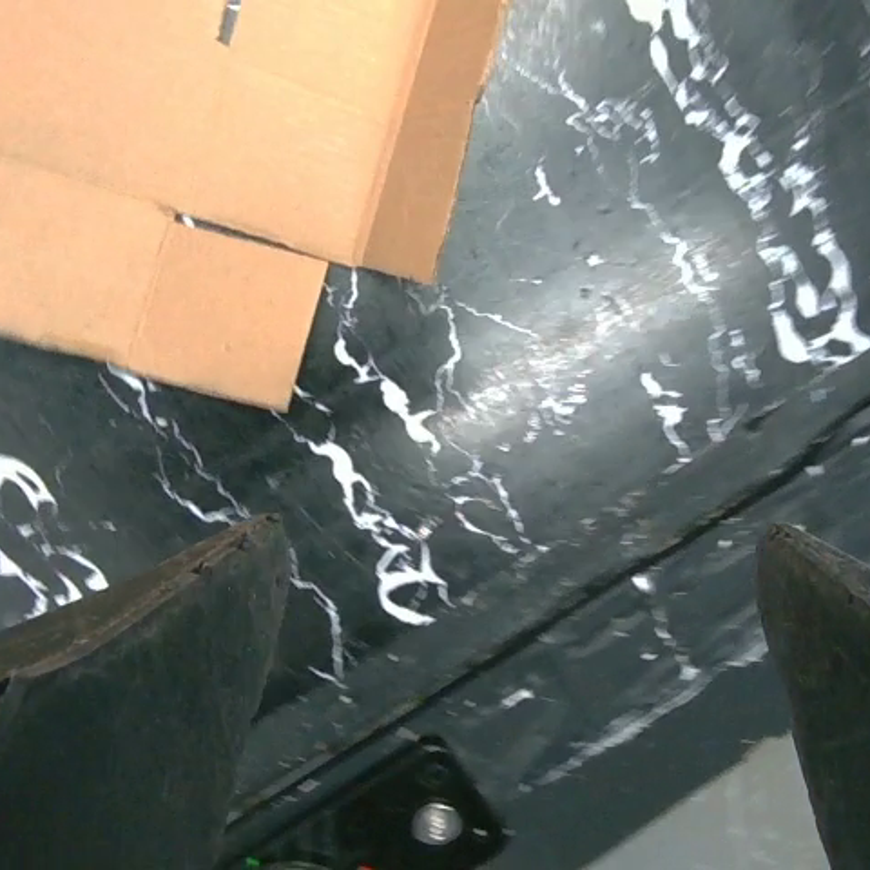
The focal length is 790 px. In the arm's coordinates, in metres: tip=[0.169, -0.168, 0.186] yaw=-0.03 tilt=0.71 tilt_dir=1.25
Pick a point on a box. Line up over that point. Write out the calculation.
Box: at (29, 144)
Where the gripper would land: (422, 402)
Gap right in the image ≈ -0.131 m
Gap up in the image ≈ 0.093 m
Image right, in the arm's axes = (cos(yaw), sin(yaw)) = (cos(-0.03), sin(-0.03)) = (1.000, -0.030)
Image up, in the arm's axes = (-sin(yaw), cos(yaw)) = (0.030, 1.000)
Move = gap right · image right + gap up · image up = -0.131 · (1.000, -0.030) + 0.093 · (0.030, 1.000) = (-0.128, 0.097) m
Goal = tip + move = (0.169, -0.168) + (-0.128, 0.097) = (0.041, -0.071) m
Length of the move = √((-0.128)² + 0.097²) = 0.161 m
Lined up already (within 0.02 m)? 0.161 ≥ 0.02, so no
